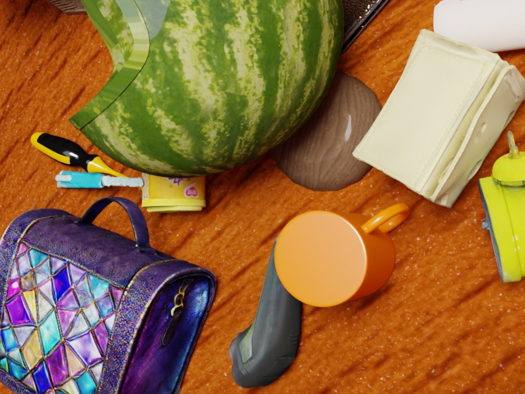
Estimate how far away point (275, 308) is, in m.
0.570
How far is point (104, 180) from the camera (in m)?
0.699
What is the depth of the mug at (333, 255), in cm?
53.4
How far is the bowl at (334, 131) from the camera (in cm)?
59.3
